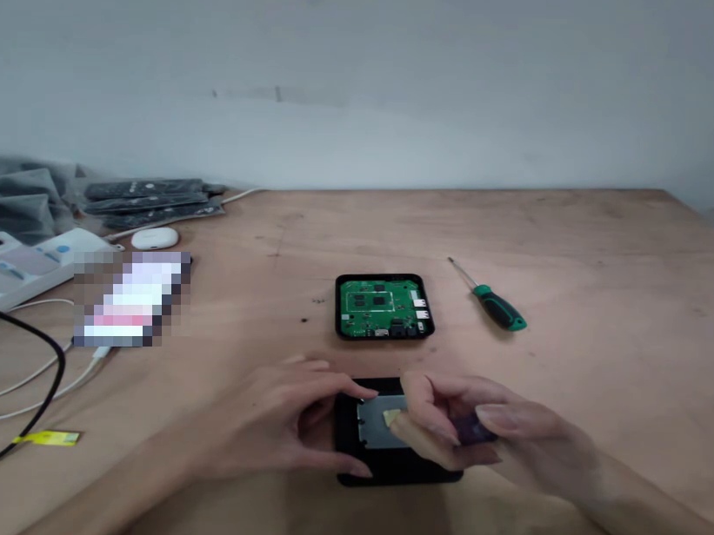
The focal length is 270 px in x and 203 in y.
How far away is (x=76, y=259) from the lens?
13.90 inches

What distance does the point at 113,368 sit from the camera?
0.911 feet

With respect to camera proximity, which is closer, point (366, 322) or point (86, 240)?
point (366, 322)

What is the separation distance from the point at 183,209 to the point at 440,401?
1.564 ft

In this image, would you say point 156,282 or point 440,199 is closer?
point 156,282

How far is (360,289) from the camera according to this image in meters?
0.346

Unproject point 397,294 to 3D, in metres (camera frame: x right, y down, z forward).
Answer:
(0.051, 0.046, 0.342)

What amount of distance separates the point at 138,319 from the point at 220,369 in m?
0.153

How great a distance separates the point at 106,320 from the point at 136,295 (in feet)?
0.156

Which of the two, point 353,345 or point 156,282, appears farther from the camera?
point 156,282

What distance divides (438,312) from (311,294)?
0.536ft

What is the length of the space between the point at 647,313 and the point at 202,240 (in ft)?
2.024

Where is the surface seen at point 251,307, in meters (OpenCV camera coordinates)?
(-0.131, 0.067, 0.333)

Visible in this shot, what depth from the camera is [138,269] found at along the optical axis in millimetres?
342

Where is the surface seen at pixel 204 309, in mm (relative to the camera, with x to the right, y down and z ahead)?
(-192, 70, 333)

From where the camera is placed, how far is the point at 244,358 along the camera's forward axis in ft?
0.942

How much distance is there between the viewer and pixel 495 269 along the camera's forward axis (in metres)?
0.390

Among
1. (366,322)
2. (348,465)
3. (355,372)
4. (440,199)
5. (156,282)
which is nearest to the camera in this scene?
(348,465)

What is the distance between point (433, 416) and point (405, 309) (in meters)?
0.186

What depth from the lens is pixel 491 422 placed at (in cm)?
12.6

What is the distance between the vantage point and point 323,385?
0.210 metres

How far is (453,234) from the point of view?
0.441m

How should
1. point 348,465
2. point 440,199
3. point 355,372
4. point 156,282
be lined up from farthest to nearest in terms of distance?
point 440,199, point 156,282, point 355,372, point 348,465
